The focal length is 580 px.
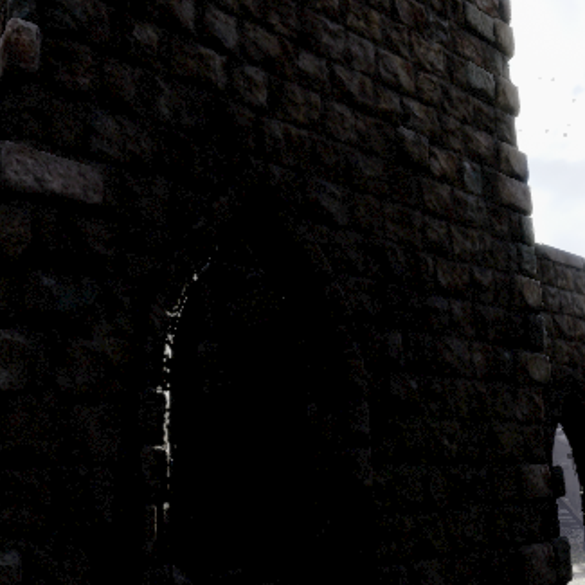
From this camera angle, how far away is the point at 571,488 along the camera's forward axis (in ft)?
144

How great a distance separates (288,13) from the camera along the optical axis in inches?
222

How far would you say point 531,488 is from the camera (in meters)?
6.28

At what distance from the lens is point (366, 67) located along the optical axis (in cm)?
622

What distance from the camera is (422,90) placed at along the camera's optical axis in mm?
6766

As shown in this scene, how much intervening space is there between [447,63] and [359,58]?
1.50 m

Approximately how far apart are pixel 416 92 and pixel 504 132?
1594mm

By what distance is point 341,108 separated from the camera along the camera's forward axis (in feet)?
19.1

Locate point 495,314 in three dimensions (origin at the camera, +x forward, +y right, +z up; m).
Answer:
(6.70, 2.11, -0.30)

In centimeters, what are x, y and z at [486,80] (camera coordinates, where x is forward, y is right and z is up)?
(763, 215, 239)

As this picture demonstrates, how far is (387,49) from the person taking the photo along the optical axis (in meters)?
6.53

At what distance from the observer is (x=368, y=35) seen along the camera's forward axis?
20.9ft

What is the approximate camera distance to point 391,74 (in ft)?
21.2

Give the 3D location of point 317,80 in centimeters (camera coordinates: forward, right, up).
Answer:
(569, 16, 188)

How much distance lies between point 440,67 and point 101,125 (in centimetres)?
439
